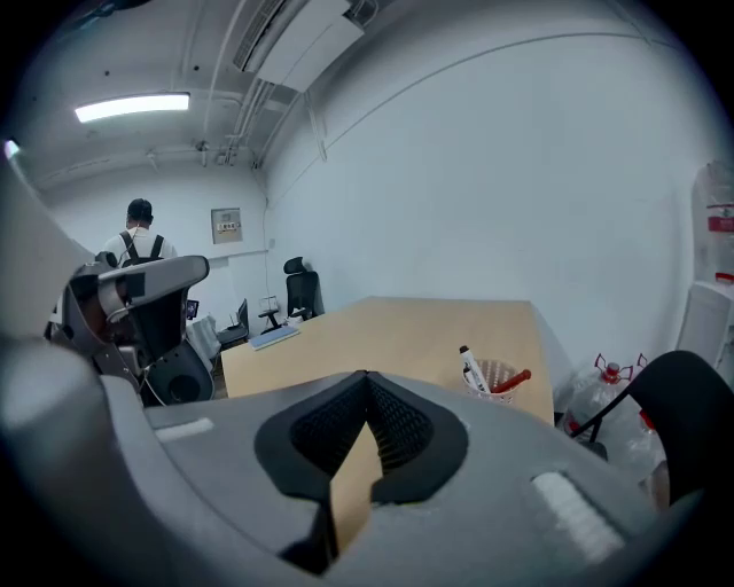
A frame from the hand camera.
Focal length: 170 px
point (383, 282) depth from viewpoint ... 1181 mm.
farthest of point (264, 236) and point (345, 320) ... Point (264, 236).
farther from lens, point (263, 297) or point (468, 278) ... Point (263, 297).
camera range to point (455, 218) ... 777 mm.
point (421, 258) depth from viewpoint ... 959 mm.
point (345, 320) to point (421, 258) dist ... 543 mm.
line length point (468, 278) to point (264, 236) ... 2757 mm.
